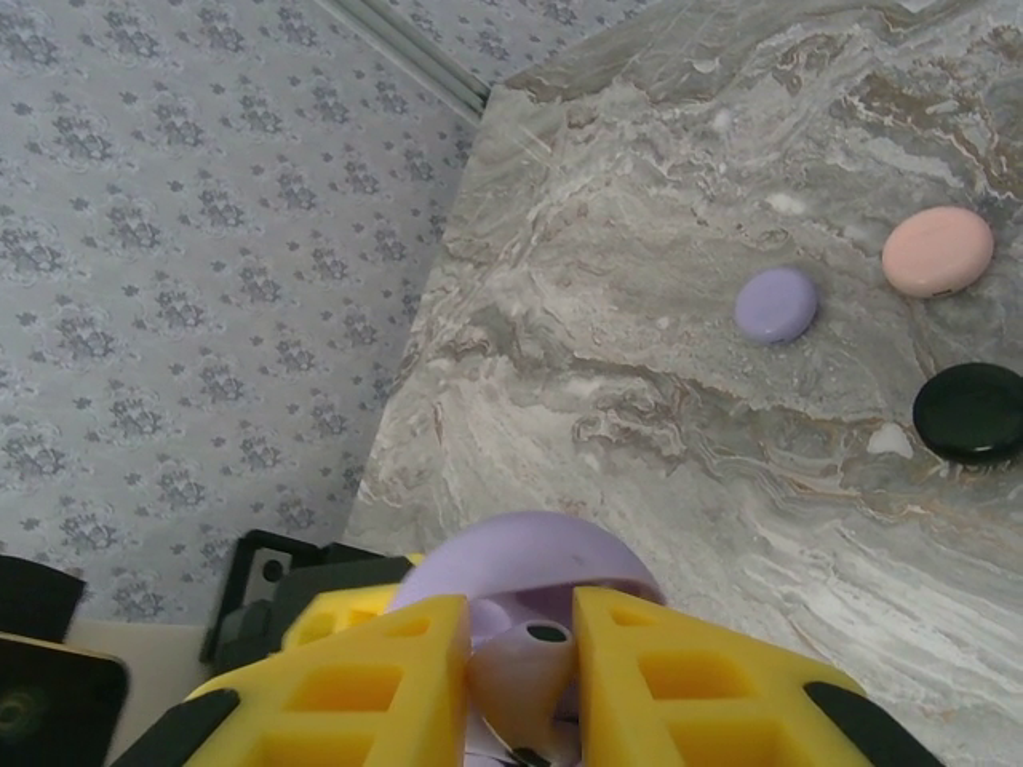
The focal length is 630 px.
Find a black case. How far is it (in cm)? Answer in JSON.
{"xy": [971, 409], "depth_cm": 28.7}
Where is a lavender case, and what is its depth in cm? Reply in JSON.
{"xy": [779, 306], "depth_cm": 37.6}
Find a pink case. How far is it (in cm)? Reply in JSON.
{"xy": [939, 250], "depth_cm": 32.1}
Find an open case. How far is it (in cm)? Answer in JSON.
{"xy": [520, 566], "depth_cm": 9.5}
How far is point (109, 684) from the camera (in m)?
0.133
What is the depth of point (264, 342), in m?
0.690
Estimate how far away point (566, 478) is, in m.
0.481
